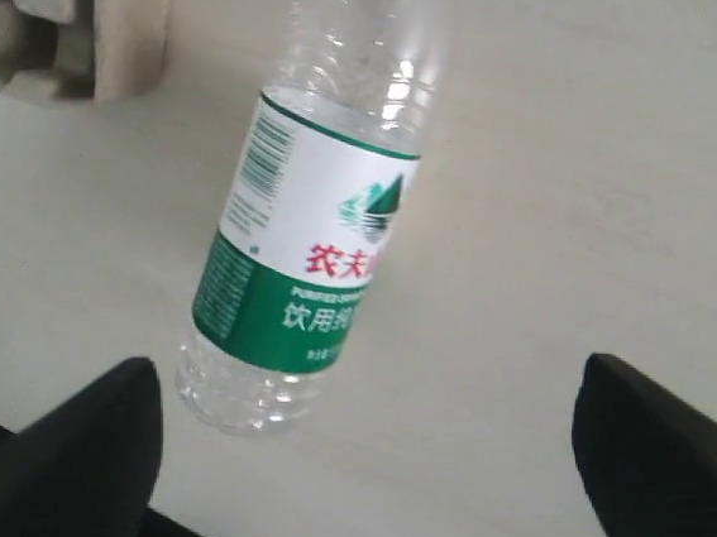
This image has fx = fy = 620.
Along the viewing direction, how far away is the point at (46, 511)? 8.2 cm
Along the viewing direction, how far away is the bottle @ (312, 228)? 21.0 cm
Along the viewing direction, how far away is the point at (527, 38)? 23.5 cm
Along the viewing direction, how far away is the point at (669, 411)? 9.6 cm
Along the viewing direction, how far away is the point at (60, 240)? 31.5 cm
